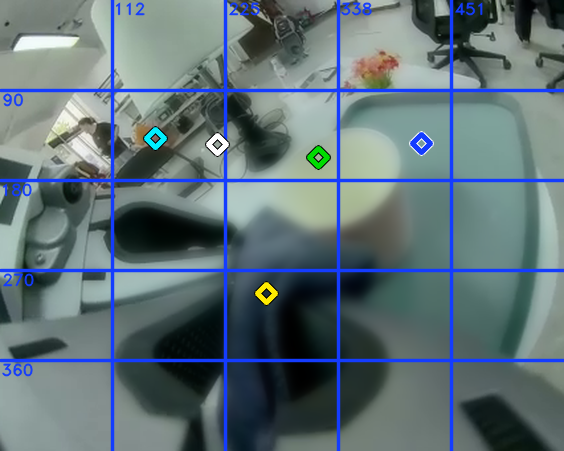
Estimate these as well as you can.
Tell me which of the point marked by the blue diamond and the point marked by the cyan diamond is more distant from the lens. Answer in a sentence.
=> Seen from the camera, of the point marked by the blue diamond and the point marked by the cyan diamond the further one is the point marked by the cyan diamond.
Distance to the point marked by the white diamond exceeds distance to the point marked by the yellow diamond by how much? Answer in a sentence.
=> The offset in depth of the point marked by the white diamond relative to the point marked by the yellow diamond is 2.37m.
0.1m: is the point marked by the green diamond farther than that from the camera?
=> Yes
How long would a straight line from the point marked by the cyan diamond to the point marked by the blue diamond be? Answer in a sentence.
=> Measured in 3D, the distance from the point marked by the cyan diamond to the point marked by the blue diamond is 3.65m.
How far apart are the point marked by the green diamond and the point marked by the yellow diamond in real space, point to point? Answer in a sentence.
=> Taking depth into account, the point marked by the green diamond and the point marked by the yellow diamond are 0.10m apart.
